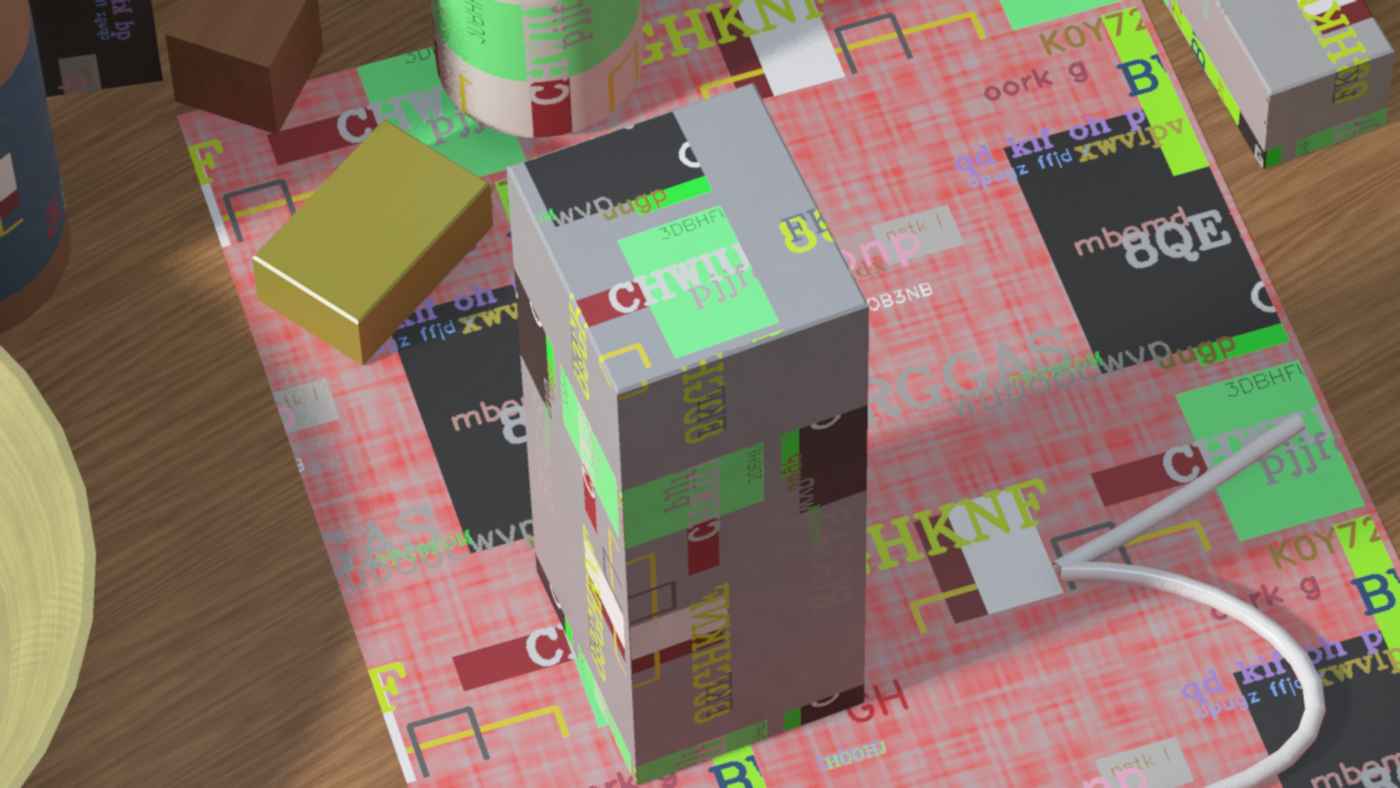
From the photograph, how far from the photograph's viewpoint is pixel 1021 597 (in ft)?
5.427

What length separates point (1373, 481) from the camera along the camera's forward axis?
65.88 inches

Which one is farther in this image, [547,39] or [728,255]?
[547,39]

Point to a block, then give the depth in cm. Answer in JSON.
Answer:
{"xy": [373, 242], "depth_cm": 169.6}

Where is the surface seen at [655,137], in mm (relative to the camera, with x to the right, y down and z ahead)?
(-11, -64, 1504)

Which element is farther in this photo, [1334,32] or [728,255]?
[1334,32]

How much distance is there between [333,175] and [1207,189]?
9.83 inches

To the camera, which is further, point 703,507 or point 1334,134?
point 1334,134

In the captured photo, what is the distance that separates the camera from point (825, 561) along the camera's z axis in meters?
1.567

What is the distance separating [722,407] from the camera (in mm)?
1486

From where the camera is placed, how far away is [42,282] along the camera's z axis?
5.596ft

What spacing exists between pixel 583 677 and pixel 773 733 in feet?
0.181

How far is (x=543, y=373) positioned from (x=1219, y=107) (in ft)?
0.932

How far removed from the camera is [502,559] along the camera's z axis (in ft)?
5.458

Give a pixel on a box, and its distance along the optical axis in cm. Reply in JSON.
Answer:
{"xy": [694, 429], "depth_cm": 149.0}

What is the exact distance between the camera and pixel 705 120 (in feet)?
4.943

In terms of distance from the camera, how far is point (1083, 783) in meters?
1.622

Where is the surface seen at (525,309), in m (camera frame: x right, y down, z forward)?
(-0.045, -0.022, 1.542)

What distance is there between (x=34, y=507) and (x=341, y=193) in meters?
0.134
